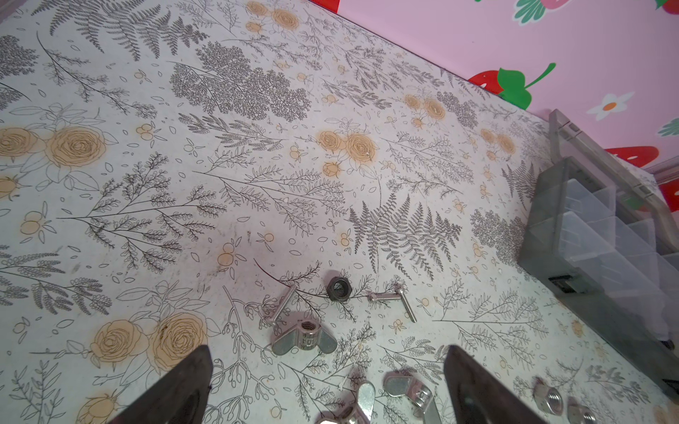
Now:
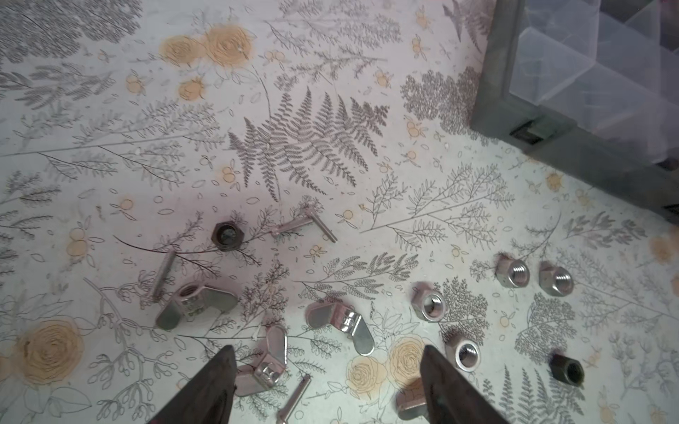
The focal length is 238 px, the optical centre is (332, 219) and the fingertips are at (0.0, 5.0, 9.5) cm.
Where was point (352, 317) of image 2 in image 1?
[427, 395]
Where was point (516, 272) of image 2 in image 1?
[552, 399]
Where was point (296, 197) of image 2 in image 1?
[389, 274]
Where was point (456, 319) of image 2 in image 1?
out of view
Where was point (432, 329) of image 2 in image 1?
out of view
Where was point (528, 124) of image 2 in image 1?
[566, 277]
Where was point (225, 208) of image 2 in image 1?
[338, 265]
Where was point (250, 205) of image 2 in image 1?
[355, 269]
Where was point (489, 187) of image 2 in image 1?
[530, 316]
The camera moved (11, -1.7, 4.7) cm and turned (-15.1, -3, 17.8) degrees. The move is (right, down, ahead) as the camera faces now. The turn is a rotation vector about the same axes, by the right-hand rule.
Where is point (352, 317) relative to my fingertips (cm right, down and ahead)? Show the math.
Same point in image 1: (427, 395)
Lens distortion: small
With the camera's turn undone = (427, 395) rotated by (15.1, 3, -17.8) degrees = (464, 283)
Disparity in x = 464 − 352 = 112 px
Pixels from centre = 464 − 332 = 132 px
Depth = (focal length × move right − pixels from centre × move ahead) ÷ disparity = (238 × 11 − 132 × 4.7) ÷ 112 = (2618 − 620.4) ÷ 112 = 1997.6 ÷ 112 = 17.8 cm
Right of the camera ≈ 1.6 cm
Down from the camera ≈ 6.9 cm
Offset = (right, down, depth) − fingertips = (1.6, 6.9, 17.8) − (0.0, 5.0, 9.5) = (1.6, 1.9, 8.3) cm
Is that point where the fingertips would close? no
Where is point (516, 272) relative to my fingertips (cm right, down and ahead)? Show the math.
Same point in image 1: (552, 399)
Lens distortion: small
With the camera's turn undone = (552, 399) rotated by (15.1, 3, -17.8) degrees = (582, 254)
Disparity in x = 582 − 516 = 66 px
Pixels from centre = 582 − 332 = 250 px
Depth = (focal length × move right − pixels from centre × move ahead) ÷ disparity = (238 × 11 − 250 × 4.7) ÷ 66 = (2618 − 1175) ÷ 66 = 1443 ÷ 66 = 21.9 cm
Right of the camera ≈ 17.0 cm
Down from the camera ≈ 4.5 cm
Offset = (right, down, depth) − fingertips = (17.0, 4.5, 21.9) − (0.0, 5.0, 9.5) = (17.0, -0.5, 12.4) cm
Is that point where the fingertips would close? no
